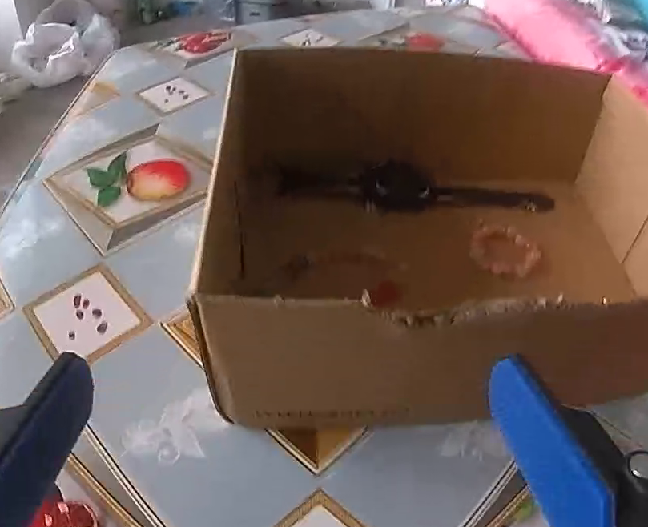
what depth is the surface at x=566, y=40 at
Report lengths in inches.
approximately 23.3in

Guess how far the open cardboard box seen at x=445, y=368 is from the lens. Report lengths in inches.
approximately 8.0in

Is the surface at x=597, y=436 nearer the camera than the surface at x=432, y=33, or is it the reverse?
the surface at x=597, y=436

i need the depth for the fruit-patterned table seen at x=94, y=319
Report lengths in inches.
approximately 11.4in

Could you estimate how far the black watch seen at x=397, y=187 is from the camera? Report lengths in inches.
approximately 14.3in

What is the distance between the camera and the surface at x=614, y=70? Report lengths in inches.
approximately 20.6in

